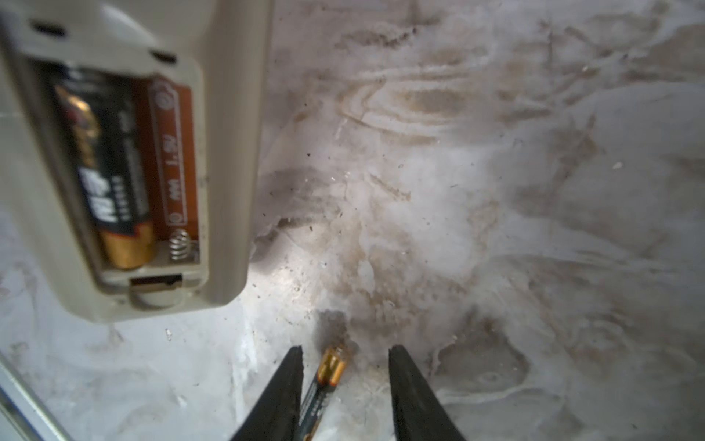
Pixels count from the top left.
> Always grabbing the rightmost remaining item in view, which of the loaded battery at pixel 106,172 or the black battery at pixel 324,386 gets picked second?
the loaded battery
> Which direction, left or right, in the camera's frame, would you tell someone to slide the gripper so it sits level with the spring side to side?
left
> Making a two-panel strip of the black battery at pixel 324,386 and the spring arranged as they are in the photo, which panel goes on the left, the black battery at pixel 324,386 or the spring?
the spring
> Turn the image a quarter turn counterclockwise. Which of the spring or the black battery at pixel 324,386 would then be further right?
the black battery
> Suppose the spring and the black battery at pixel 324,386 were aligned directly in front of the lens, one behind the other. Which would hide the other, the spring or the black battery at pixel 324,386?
the spring
